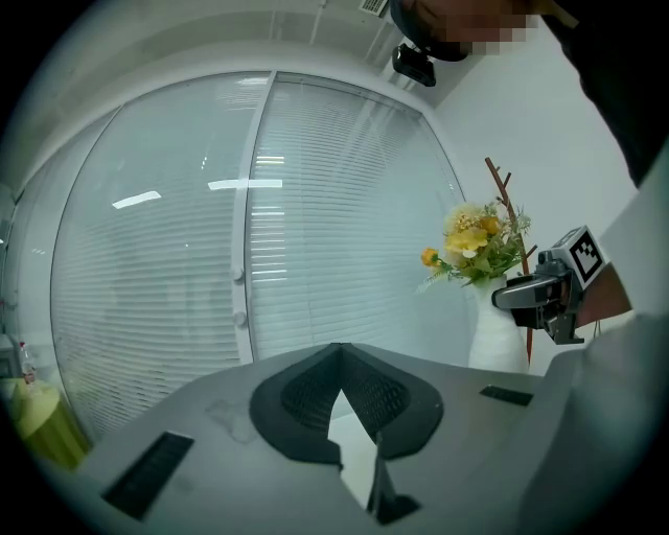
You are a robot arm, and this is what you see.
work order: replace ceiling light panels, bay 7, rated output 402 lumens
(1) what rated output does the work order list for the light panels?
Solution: the rated output is listed as 402 lumens.
(2) What's the distance to the flowers at pixel [476, 235] from the camera position?
Solution: Close to 17.0 cm.
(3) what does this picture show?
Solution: it's a gripper's-eye view of a room where someone holds another gripper up to a white vase of yellow flowers, with glass panels and blinds in the background.
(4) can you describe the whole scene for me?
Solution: this is a wide fisheye view of a bright room, with dark gripper jaws at the bottom and big glass panels with blinds behind them. on the right, a person wearing dark clothes and a head-mounted device is using a second gripper with a black and white marker on it, right by a white vase of yellow flowers. off to the left there's something covered in yellow-green cloth with a bottle on it.
